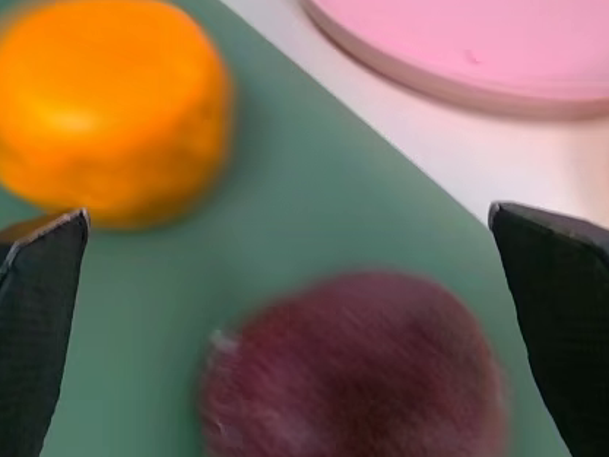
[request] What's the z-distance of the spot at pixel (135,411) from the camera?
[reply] 14 cm
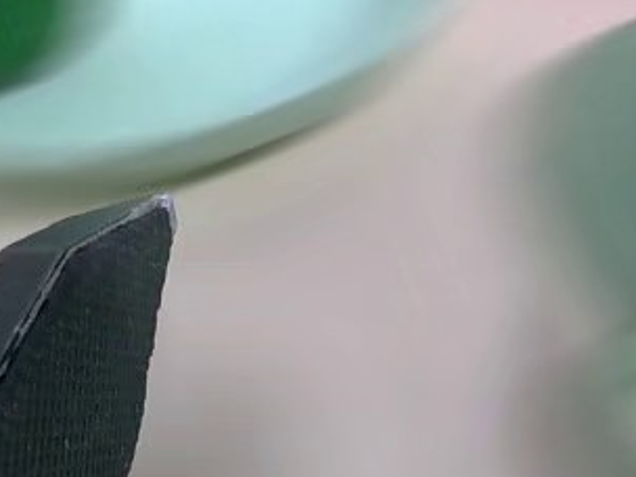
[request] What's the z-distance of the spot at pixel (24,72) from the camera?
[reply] 22 cm
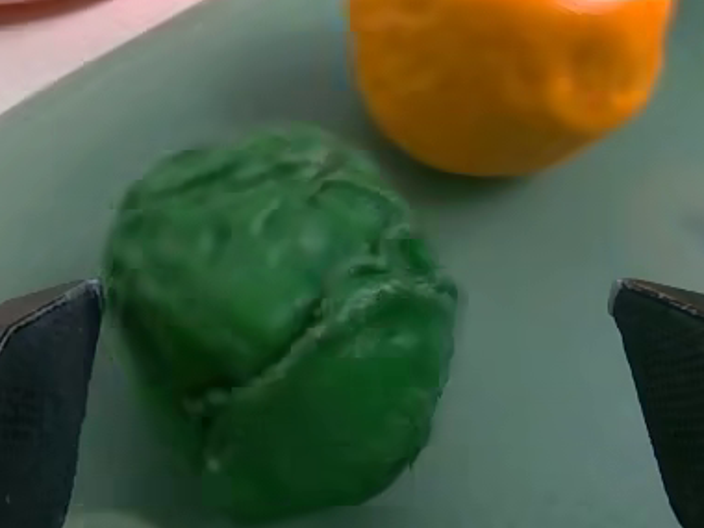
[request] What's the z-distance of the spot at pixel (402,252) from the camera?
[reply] 11 cm
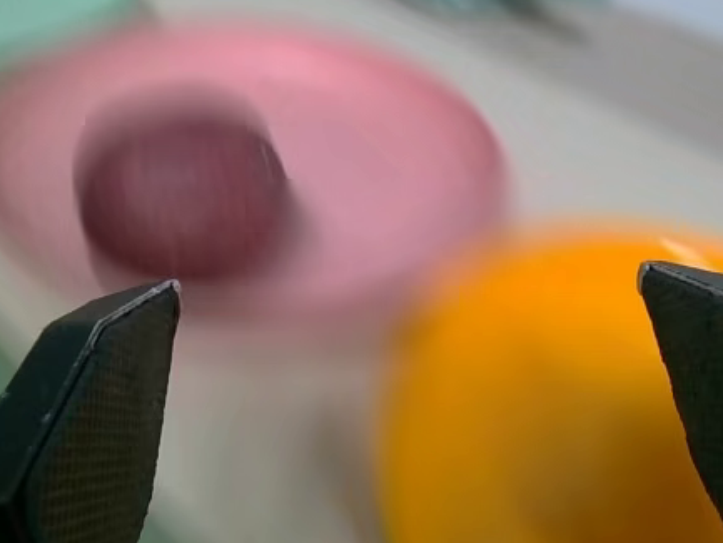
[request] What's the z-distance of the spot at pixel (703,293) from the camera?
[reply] 9 cm
